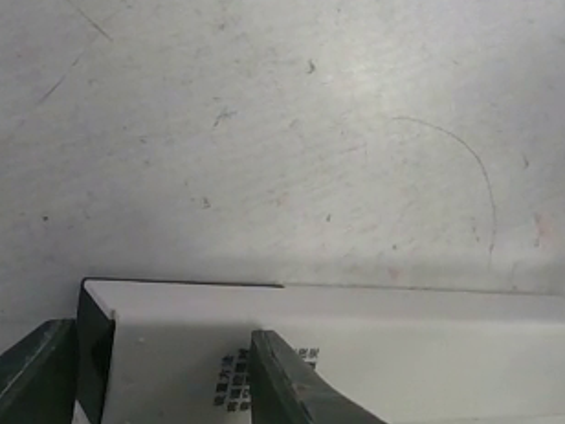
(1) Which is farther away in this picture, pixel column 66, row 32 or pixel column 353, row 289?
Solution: pixel column 353, row 289
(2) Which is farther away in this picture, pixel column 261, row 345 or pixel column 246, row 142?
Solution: pixel column 246, row 142
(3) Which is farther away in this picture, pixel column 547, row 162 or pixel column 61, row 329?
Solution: pixel column 547, row 162
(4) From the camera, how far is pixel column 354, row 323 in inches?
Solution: approx. 6.4 inches
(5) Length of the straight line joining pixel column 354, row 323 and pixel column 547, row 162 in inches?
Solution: approx. 3.5 inches
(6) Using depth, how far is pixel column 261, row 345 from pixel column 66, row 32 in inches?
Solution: approx. 2.8 inches
